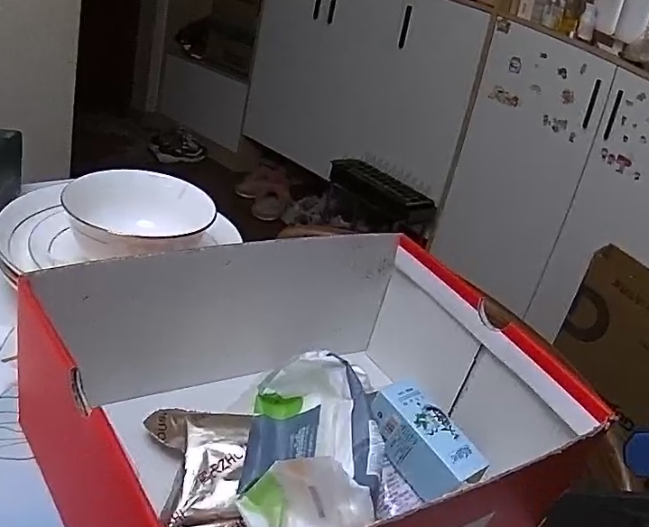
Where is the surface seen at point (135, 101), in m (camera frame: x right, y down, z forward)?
(-0.897, -0.829, 3.228)

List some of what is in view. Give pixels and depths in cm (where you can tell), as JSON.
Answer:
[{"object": "silver sachet", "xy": [203, 468], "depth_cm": 34.7}, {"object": "light blue carton", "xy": [429, 438], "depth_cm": 35.4}, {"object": "bowl", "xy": [141, 217]}, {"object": "red cardboard box", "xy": [98, 477], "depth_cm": 26.4}]

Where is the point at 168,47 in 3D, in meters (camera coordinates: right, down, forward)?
(-0.689, -1.048, 3.064)

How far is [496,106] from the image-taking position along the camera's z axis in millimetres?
2002

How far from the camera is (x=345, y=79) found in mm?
2380

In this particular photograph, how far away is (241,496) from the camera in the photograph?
308 millimetres

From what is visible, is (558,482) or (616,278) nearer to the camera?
(558,482)

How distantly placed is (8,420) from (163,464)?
10.5 centimetres

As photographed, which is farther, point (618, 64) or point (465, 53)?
point (465, 53)

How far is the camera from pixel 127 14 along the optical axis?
3016 mm

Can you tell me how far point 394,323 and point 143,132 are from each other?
9.022 ft

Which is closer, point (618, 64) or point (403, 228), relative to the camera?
point (618, 64)

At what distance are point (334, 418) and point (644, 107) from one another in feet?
5.652

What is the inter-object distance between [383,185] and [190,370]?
182.5 centimetres

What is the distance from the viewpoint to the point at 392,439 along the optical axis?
0.366m

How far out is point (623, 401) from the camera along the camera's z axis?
1685 mm

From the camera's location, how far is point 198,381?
454 millimetres

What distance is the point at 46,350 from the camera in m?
0.304
